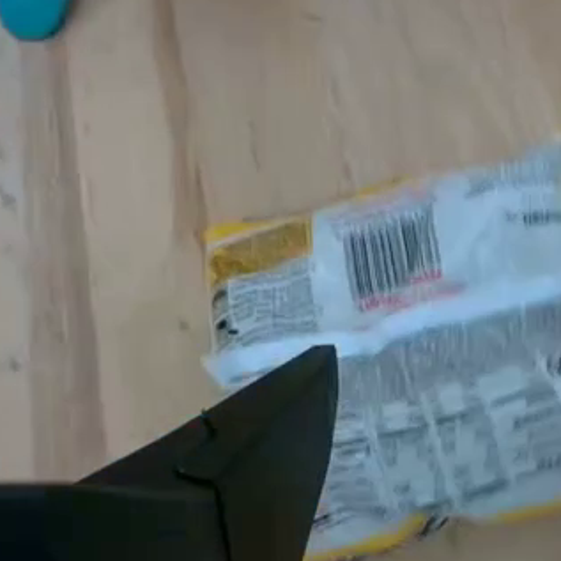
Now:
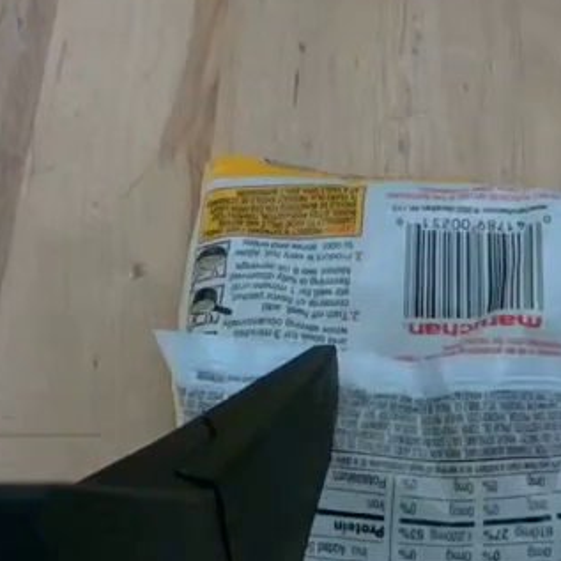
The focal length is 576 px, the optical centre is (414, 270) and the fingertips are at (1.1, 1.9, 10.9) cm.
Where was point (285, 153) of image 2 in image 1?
[258, 207]
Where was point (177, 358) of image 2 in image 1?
[218, 373]
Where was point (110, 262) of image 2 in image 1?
[163, 325]
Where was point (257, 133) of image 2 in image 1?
[235, 199]
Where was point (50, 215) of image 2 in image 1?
[115, 304]
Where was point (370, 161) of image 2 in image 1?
[324, 190]
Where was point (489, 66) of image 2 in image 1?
[397, 85]
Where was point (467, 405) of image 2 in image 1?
[404, 346]
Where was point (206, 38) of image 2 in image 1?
[183, 146]
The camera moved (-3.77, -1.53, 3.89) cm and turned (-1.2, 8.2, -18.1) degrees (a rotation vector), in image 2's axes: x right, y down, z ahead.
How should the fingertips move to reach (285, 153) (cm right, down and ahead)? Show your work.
Same point in image 1: (258, 207)
Lens distortion: small
With the camera's turn undone = (258, 207) rotated by (1.2, -8.2, 18.1) degrees = (197, 131)
Shift in x = 197 - 285 = -88 px
Pixels from centre = 197 - 414 = -217 px
Depth = (focal length · move right - pixels from centre · move ahead) / shift = (576 · (-3.77) - (-217) · 3.89) / (-88) = (-2171.52 - (-844.13)) / (-88) = -1327.39 / (-88) = 15.1 cm
Right of the camera = (x - centre x) · depth / focal length = (285 - 414) · 15.1 / 576 = -3.4 cm
Down from the camera = (y - centre y) · depth / focal length = (153 - 270) · 15.1 / 576 = -3.1 cm
Offset = (right, down, depth) - fingertips = (-3.4, -3.1, 15.1) - (1.1, 1.9, 10.9) = (-4.5, -5.0, 4.2) cm
If I closed now, would that point be between the fingertips? no
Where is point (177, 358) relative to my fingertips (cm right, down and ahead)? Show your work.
Same point in image 1: (218, 373)
Lens distortion: small
With the camera's turn undone = (218, 373) rotated by (1.2, -8.2, 18.1) degrees = (100, 284)
Shift in x = 100 - 177 = -77 px
Pixels from centre = 100 - 414 = -314 px
Depth = (focal length · move right - pixels from centre · move ahead) / shift = (576 · (-3.77) - (-314) · 3.89) / (-77) = (-2171.52 - (-1221.46)) / (-77) = -950.06 / (-77) = 12.3 cm
Right of the camera = (x - centre x) · depth / focal length = (177 - 414) · 12.3 / 576 = -5.1 cm
Down from the camera = (y - centre y) · depth / focal length = (358 - 270) · 12.3 / 576 = 1.9 cm
Offset = (right, down, depth) - fingertips = (-5.1, 1.9, 12.3) - (1.1, 1.9, 10.9) = (-6.2, 0.0, 1.4) cm
If I closed now, would that point be between the fingertips? no
